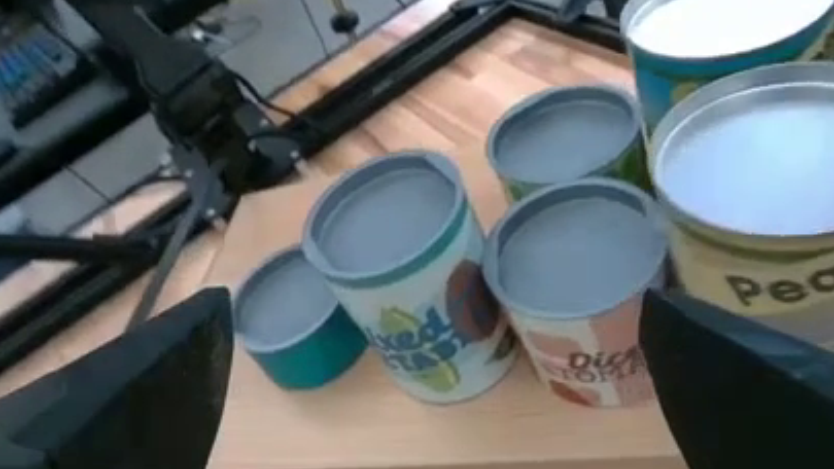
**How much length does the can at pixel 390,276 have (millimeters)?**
about 103 mm

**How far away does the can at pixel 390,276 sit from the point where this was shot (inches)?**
about 9.0 in

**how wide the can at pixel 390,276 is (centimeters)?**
about 5.4 cm

